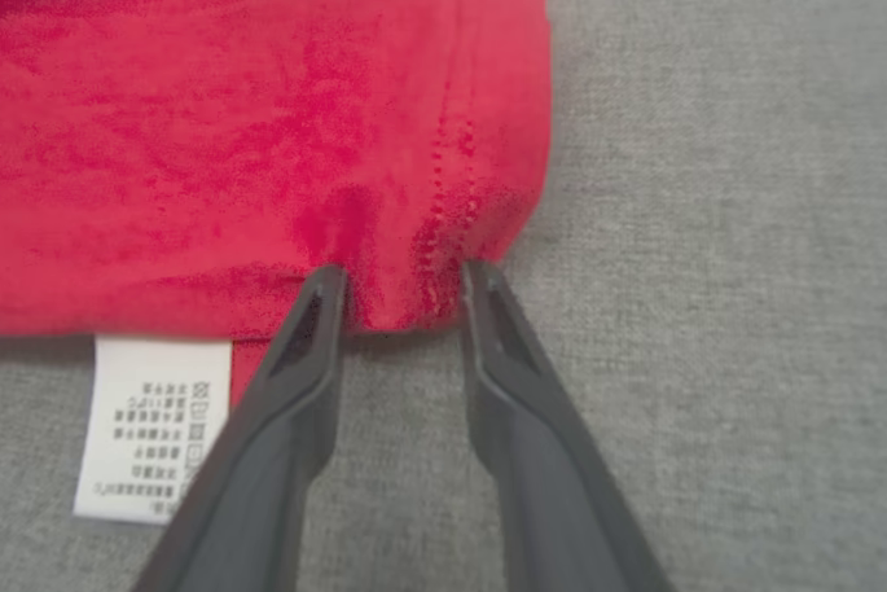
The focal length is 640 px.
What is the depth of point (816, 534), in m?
0.077
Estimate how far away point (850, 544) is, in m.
0.076
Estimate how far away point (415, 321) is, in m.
0.100
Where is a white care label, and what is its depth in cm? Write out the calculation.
Pixel: (149, 426)
Endpoints: (142, 522), (166, 341)
Apparent span = √((166 - 142)² + (522 - 341)²) = 183 px
Physical span ≈ 2.8 cm
Depth = focal length · physical span / apparent span = 640 · 2.8 / 183 = 9.8 cm
